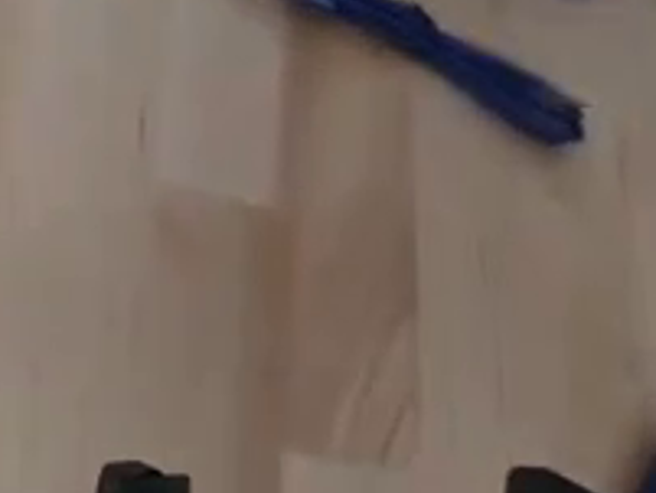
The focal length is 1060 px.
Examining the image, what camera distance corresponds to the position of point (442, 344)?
1.157 feet

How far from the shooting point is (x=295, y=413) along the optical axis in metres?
0.316

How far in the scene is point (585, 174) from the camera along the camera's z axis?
0.421 meters

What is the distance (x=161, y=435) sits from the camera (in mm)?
294

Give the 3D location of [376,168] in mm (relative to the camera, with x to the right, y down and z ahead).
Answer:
(16, -27, 376)

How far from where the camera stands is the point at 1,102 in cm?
32.1

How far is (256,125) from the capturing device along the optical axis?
360 mm

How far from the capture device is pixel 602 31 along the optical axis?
0.466 meters

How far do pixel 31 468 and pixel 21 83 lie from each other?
0.402 feet

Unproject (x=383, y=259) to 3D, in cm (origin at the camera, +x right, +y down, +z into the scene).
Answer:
(1.8, 0.5, 35.8)

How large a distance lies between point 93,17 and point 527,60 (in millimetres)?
178

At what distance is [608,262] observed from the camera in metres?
0.405

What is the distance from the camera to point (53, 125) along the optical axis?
326mm

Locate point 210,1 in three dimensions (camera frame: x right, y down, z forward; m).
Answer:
(-0.042, -0.085, 0.377)

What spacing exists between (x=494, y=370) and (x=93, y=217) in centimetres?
14.2

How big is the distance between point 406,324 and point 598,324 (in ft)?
0.269
